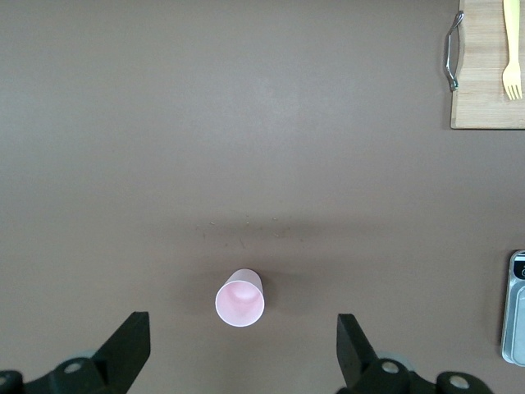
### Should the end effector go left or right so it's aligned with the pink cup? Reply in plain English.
Hmm, left.

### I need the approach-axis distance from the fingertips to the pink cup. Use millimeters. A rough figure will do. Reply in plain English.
383mm forward.

